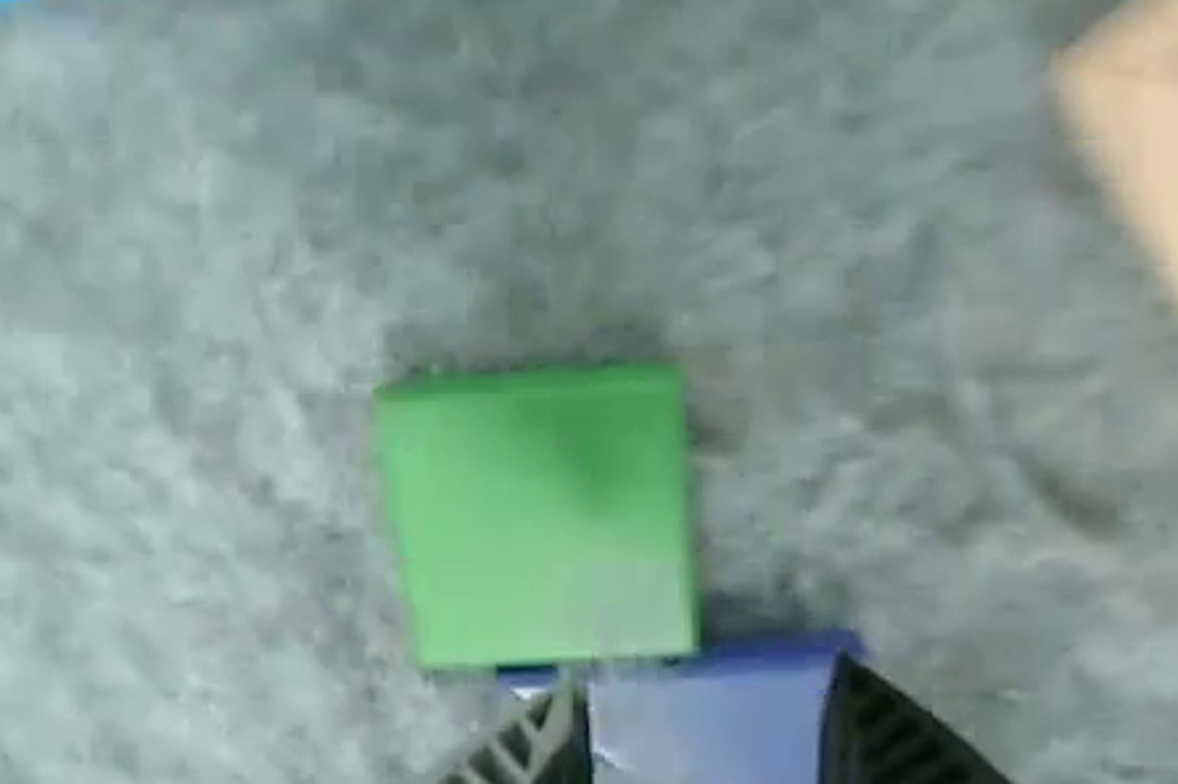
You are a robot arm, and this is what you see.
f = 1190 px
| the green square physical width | 36 mm |
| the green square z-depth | 142 mm |
